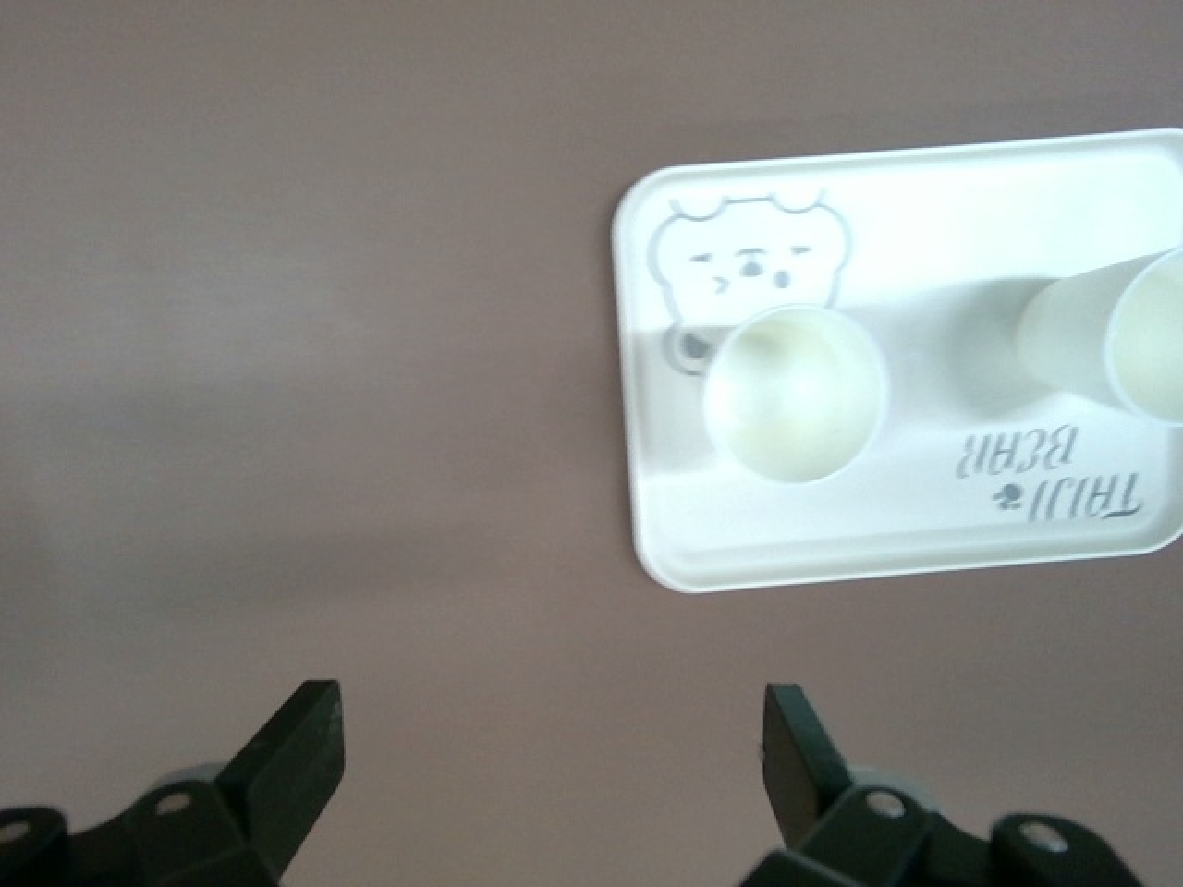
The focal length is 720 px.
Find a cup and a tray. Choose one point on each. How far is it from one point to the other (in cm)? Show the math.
Cup: pixel (795, 398), depth ≈ 38.2 cm
Tray: pixel (991, 470), depth ≈ 39.2 cm
Offset in the image plane ≈ 11.8 cm
Depth offset = 39.2 − 38.2 = 1.0 cm
Straight-line distance = √(offset in the image plane² + depth offset²) = √(11.8² + 1.0²) = 11.8 cm
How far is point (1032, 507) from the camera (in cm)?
39.6
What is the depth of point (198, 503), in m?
0.390
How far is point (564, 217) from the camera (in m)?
0.366
